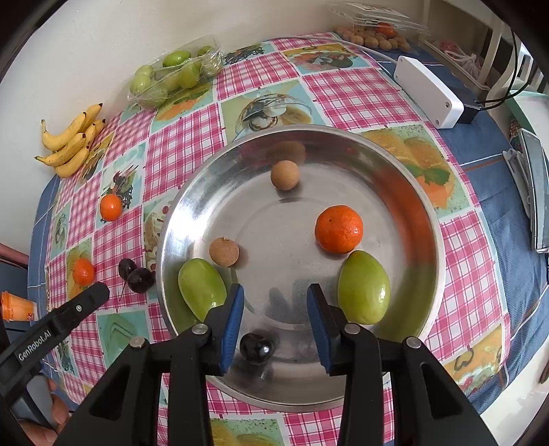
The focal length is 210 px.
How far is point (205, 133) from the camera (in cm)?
23.6
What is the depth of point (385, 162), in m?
0.149
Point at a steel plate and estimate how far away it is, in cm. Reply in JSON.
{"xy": [433, 220], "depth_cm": 12.6}
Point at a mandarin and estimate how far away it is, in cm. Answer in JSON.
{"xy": [338, 229], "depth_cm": 14.2}
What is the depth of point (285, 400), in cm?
11.7
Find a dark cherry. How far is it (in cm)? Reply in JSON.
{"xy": [256, 347], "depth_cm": 14.1}
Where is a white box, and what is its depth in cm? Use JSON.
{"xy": [427, 91], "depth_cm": 16.0}
